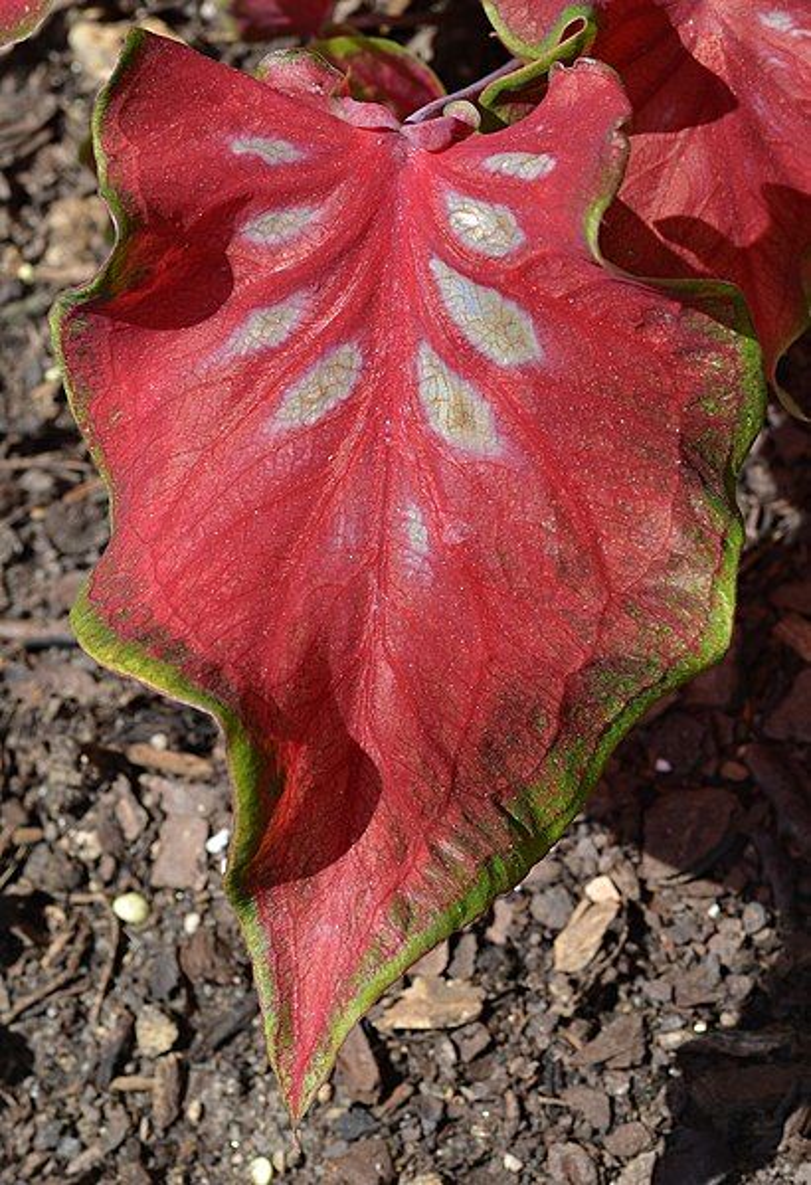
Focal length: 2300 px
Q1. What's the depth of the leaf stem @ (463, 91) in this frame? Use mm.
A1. 453 mm

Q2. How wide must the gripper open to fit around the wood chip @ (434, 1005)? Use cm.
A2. 1.2 cm

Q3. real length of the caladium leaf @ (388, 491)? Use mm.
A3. 175 mm

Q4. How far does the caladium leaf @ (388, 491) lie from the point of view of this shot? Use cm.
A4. 40.4 cm

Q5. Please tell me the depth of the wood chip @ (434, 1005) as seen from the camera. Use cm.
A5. 52.8 cm

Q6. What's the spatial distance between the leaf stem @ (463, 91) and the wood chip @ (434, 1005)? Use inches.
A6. 8.2 in

